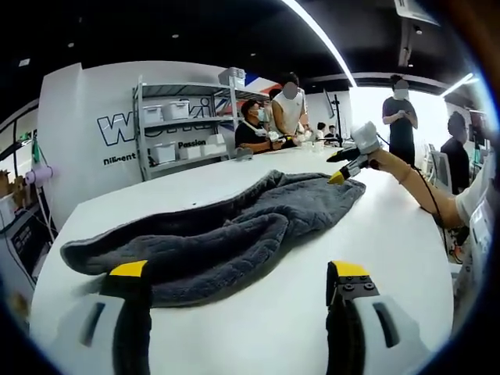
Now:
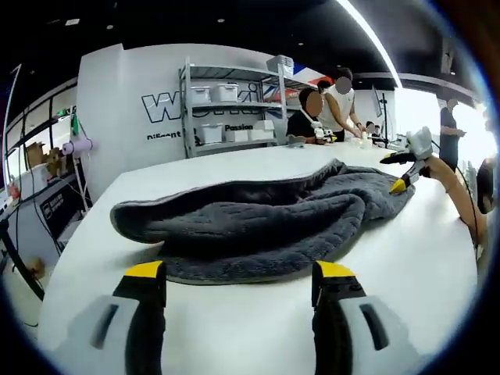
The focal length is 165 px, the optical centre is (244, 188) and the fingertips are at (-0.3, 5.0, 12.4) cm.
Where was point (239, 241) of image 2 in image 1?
[155, 271]
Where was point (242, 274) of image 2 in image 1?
[158, 300]
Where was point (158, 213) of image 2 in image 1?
[96, 249]
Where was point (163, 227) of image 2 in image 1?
[99, 262]
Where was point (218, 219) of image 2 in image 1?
[138, 252]
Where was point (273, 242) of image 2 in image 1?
[187, 270]
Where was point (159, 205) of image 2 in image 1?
[95, 243]
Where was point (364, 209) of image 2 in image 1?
[286, 228]
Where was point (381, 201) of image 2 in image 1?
[310, 215]
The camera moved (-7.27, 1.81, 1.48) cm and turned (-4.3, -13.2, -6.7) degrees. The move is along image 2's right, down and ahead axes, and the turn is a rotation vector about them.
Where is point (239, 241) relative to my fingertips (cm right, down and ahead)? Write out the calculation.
In image 1: (155, 271)
Lens distortion: too large to triangulate
Estimated depth: about 17.4 cm
Right of the camera: about -0.6 cm
Down from the camera: about 5.8 cm
Offset = (right, down, depth) - fingertips = (-0.6, 5.8, 17.4) - (-0.3, 5.0, 12.4) = (-0.3, 0.8, 5.0) cm
Between the fingers? no
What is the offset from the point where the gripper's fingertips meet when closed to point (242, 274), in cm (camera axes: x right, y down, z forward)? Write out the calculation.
In image 1: (158, 300)
Lens distortion: too large to triangulate
Estimated depth: about 14.5 cm
Right of the camera: about -0.2 cm
Down from the camera: about 8.4 cm
Offset = (right, down, depth) - fingertips = (-0.2, 8.4, 14.5) - (-0.3, 5.0, 12.4) = (0.1, 3.4, 2.1) cm
Between the fingers? no
